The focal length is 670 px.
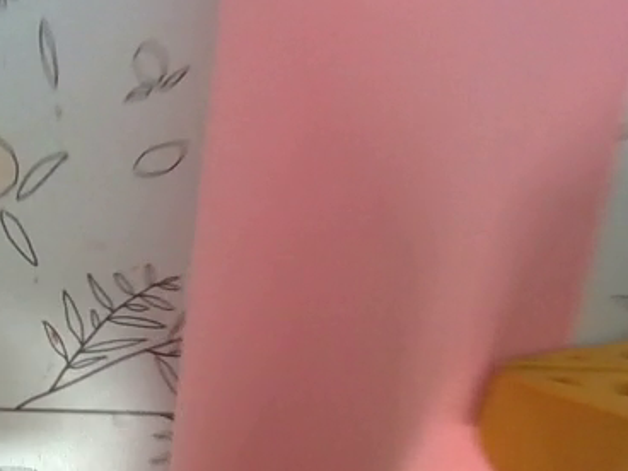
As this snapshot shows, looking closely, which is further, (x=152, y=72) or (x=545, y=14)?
(x=545, y=14)

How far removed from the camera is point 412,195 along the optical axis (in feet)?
0.395

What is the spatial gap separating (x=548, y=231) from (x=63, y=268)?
8.9 cm

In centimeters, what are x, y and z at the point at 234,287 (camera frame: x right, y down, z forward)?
(-1.3, 0.9, 11.1)

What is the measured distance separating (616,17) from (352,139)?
0.176 feet

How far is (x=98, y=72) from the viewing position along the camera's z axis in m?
0.097

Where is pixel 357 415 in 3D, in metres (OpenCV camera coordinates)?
(0.008, 0.033, 0.124)

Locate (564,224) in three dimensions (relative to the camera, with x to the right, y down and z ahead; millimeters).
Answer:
(46, -2, 135)

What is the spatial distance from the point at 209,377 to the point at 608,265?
83mm

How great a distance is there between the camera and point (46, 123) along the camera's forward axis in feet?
0.314

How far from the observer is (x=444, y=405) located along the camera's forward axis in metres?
0.130

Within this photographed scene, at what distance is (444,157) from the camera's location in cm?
12.2

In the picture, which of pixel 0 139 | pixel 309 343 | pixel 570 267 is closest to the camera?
pixel 0 139

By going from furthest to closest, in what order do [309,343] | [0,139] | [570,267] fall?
1. [570,267]
2. [309,343]
3. [0,139]

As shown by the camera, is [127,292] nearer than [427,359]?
Yes

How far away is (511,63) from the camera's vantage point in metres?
0.124

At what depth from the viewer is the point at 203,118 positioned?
0.343ft

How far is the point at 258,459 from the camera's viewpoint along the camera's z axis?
0.390ft

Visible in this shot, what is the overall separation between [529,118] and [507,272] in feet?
0.092

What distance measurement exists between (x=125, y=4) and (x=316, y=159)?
0.125 ft

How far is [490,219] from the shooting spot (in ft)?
0.421

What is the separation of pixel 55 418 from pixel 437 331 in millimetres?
70

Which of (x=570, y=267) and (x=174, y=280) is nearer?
(x=174, y=280)
